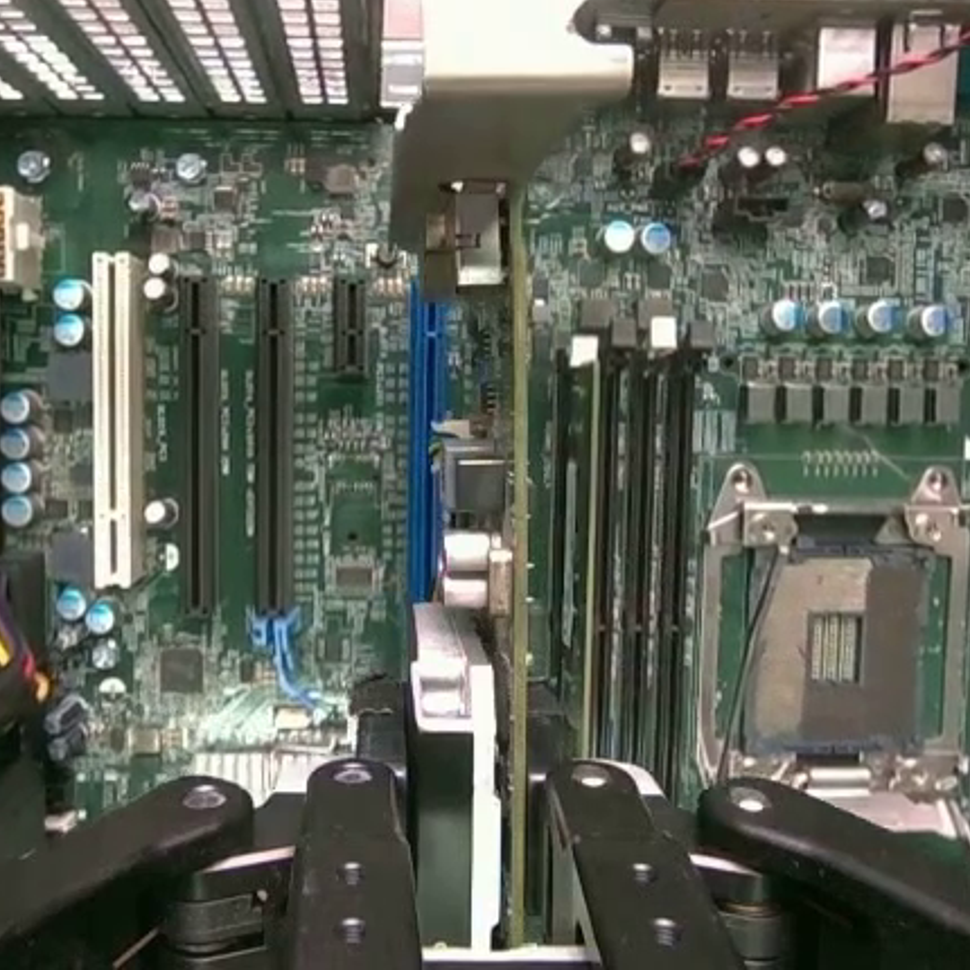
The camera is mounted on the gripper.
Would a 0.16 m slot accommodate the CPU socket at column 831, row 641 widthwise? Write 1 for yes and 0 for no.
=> 1
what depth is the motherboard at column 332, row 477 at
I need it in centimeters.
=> 24.3 cm
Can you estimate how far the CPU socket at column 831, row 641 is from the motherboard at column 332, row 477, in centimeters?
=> 14.7 cm
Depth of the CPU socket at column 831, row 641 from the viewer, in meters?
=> 0.248 m
